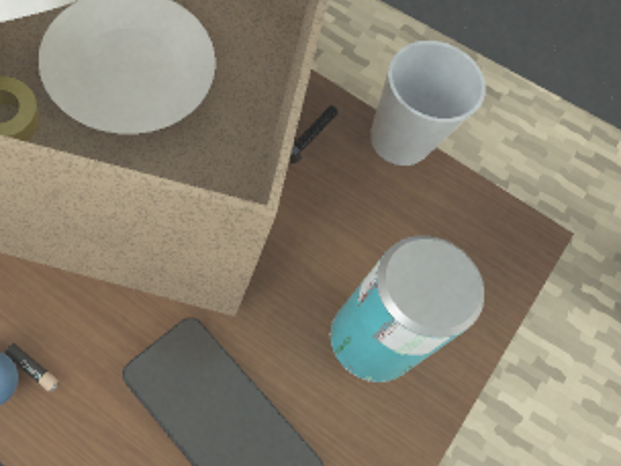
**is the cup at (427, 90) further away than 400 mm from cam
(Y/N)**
Y

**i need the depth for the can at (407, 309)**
442 mm

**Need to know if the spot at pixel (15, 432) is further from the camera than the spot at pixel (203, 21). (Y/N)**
N

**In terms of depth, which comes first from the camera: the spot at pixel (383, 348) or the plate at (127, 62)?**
The spot at pixel (383, 348)

